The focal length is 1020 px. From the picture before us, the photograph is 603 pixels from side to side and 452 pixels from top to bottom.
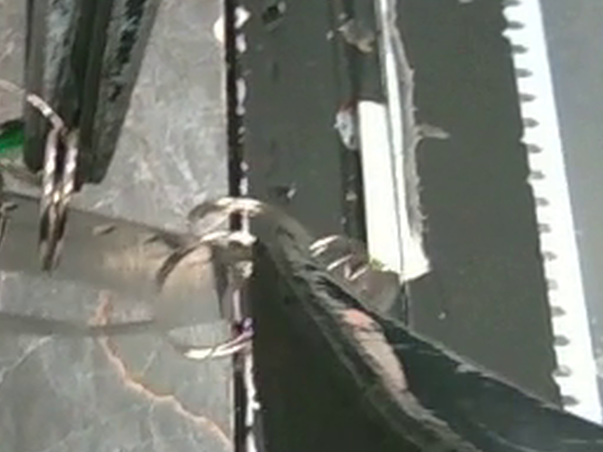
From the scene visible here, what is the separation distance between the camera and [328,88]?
1.377 feet

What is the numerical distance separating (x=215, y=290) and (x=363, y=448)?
0.289m

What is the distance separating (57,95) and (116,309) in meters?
0.257

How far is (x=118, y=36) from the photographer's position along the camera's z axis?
0.124 meters

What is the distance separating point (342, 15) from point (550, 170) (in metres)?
0.101

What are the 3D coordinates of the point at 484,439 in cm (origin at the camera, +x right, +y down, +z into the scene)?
(1.3, 1.6, 8.6)

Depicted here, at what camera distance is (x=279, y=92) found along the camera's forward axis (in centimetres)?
41.5

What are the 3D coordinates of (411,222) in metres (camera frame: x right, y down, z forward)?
(0.039, -0.002, 0.408)

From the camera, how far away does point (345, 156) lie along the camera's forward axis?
1.353 feet

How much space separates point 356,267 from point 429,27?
0.356ft

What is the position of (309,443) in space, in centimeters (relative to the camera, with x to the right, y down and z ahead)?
(0.0, 2.5, 12.2)

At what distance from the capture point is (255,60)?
417 millimetres

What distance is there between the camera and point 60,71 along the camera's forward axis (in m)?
0.125

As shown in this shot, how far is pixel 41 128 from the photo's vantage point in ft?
0.421

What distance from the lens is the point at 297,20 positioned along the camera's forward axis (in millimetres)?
426

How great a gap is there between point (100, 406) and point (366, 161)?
14.0cm

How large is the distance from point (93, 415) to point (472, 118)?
189 mm

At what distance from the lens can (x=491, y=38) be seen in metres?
0.437
